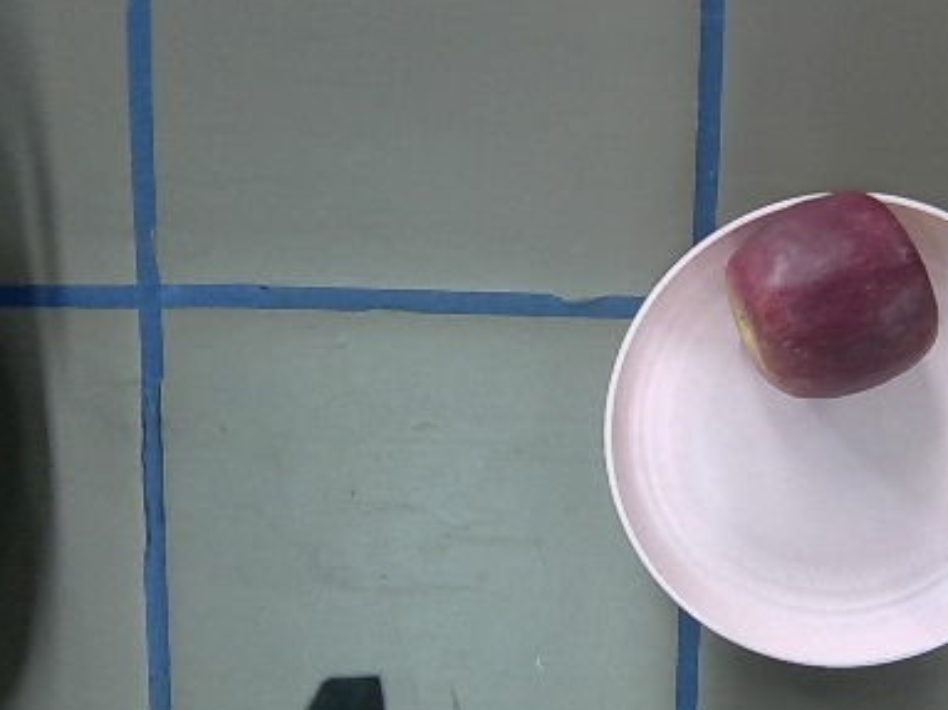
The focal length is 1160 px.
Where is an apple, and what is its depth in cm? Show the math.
Position in the image: (830, 285)
Edges: (799, 201), (862, 389)
Size in the image = √((862 - 799)² + (389 - 201)²) = 198 px
Physical size ≈ 7.5 cm
Distance from the camera = focal length × physical size / size in the image = 1160 × 7.5 / 198 = 43.9 cm
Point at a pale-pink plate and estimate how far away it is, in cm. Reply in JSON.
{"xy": [840, 533], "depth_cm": 50.4}
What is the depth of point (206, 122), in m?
0.491
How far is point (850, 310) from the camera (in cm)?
41.8
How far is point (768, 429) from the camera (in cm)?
49.8
